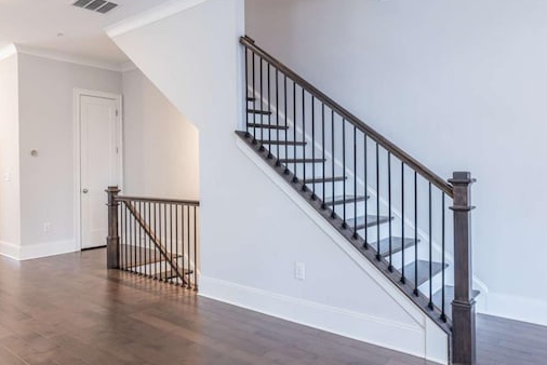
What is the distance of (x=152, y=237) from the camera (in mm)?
5240

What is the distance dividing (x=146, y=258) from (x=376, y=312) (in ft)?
11.4

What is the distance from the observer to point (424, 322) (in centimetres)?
266

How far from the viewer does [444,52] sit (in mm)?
3451

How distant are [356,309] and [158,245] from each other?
9.40 ft

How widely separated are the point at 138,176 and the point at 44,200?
1.28 meters

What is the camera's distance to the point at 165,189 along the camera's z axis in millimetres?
6126

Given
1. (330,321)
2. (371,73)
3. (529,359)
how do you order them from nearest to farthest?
(529,359) → (330,321) → (371,73)

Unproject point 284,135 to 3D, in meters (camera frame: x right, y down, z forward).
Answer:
(0.12, -0.48, 4.40)

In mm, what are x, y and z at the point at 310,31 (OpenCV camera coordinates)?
(378, -1524, 4298)

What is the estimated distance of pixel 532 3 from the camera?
9.96 feet

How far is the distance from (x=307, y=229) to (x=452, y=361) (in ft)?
4.12

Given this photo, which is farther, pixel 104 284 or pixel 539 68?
pixel 104 284

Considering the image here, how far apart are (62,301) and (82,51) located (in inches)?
138

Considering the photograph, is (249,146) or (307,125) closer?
(249,146)

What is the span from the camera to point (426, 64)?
3548 mm

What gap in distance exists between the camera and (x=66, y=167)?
597 cm

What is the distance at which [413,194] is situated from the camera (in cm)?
369

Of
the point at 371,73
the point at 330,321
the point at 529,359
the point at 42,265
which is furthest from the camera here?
the point at 42,265

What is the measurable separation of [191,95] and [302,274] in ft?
6.45

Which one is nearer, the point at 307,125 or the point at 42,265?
the point at 307,125

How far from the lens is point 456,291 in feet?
8.31

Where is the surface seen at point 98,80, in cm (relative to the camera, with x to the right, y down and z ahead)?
(-257, -150, 633)
